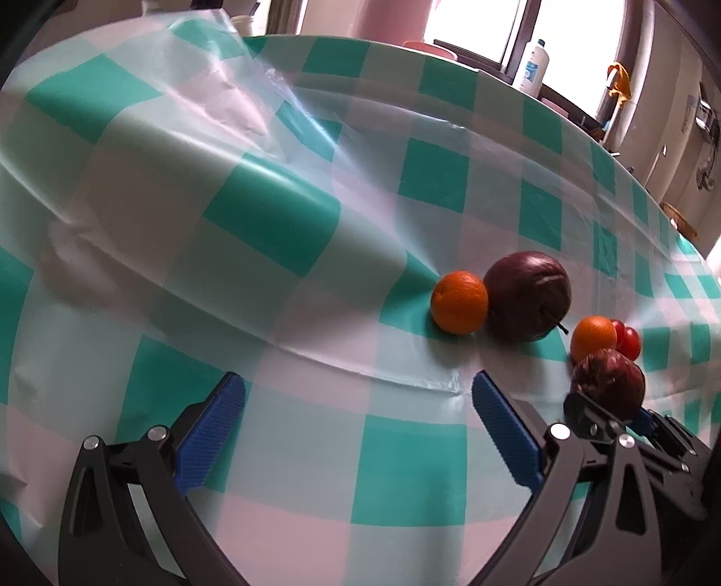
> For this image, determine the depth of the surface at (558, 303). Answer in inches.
5.8
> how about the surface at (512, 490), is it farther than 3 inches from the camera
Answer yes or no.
Yes.
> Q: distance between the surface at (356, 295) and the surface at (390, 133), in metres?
0.148
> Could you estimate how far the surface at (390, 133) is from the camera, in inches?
8.0
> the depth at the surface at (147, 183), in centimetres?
7.4
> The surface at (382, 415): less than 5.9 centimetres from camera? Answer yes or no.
No.
